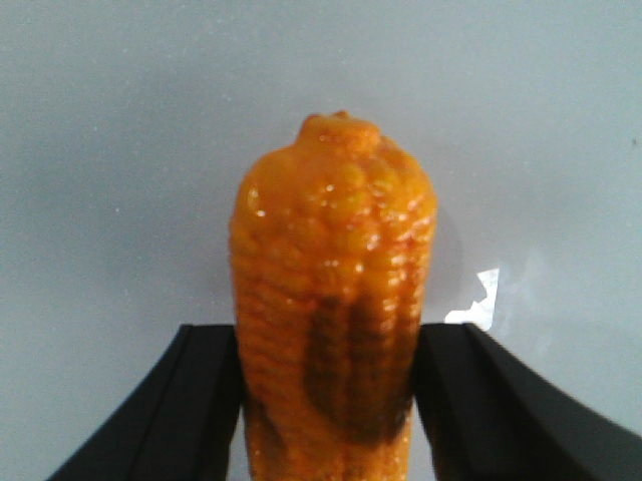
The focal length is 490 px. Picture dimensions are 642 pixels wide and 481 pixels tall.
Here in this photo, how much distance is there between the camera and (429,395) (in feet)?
0.330

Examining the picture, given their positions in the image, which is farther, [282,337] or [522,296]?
[522,296]

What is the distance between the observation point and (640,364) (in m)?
0.139

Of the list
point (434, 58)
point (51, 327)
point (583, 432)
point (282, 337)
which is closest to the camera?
point (583, 432)

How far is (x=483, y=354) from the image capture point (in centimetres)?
9.7

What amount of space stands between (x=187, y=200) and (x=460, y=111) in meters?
0.075

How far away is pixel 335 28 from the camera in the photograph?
120mm

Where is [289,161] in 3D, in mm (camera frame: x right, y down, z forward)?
(-5, -12, 91)

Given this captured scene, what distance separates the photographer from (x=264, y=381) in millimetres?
99

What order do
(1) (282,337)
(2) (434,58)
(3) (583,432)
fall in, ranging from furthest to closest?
(2) (434,58)
(1) (282,337)
(3) (583,432)

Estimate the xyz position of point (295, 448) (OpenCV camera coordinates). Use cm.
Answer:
(-0.5, 4.5, 10.2)

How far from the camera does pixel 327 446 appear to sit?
101 mm

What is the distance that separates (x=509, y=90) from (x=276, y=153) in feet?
0.212

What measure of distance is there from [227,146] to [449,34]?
2.43 inches

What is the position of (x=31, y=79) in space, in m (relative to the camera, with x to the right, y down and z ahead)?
(-0.073, -0.038, 0.128)

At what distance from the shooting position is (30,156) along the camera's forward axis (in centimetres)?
13.3

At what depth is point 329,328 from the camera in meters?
0.093

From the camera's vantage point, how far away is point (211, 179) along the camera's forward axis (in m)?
0.132

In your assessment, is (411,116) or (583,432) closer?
(583,432)

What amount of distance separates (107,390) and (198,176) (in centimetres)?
7.3

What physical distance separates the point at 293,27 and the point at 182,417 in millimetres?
91

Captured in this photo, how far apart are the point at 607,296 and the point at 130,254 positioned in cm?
13.1

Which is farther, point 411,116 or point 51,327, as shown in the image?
point 51,327
